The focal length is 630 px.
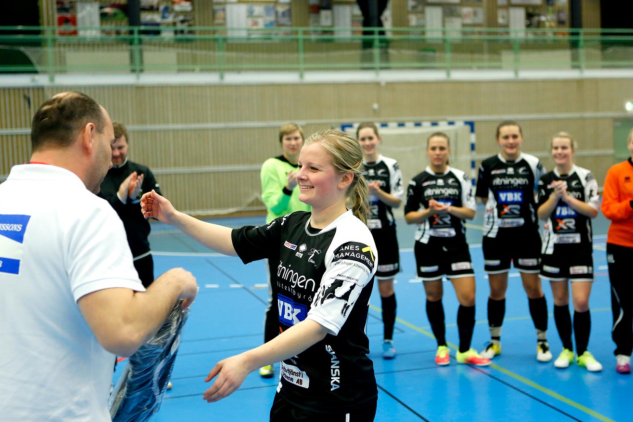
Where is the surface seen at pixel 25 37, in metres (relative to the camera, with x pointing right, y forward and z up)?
(-7.21, 15.92, 4.29)

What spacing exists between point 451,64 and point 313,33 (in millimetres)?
5081

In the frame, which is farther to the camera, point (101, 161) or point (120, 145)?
point (120, 145)

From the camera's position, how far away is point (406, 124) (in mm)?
19068

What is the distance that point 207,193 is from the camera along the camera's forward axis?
18.1m

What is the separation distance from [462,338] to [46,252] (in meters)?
4.39

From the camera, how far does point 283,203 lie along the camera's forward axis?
5.31m

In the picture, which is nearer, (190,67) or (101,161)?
(101,161)

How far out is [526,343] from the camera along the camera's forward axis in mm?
6004

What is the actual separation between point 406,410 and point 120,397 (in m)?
2.75

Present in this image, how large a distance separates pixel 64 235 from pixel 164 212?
100 centimetres

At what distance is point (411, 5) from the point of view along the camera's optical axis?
2309 cm

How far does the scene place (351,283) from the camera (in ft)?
7.04

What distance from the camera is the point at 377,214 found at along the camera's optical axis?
19.2 feet

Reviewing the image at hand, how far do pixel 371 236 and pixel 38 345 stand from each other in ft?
3.91

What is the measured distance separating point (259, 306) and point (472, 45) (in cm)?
1427

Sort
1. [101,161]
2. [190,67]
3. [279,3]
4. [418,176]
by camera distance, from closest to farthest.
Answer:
[101,161] < [418,176] < [190,67] < [279,3]

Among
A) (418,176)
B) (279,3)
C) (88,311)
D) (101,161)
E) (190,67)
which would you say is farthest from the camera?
(279,3)

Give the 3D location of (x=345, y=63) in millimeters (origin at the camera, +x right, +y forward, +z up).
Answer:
(843, 18632, 4336)

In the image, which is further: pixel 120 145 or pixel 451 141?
pixel 451 141

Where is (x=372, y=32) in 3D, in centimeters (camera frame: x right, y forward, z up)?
(183, 2070, 583)

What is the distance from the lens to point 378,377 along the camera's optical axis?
5.21 meters

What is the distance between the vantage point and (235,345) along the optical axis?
6094 mm
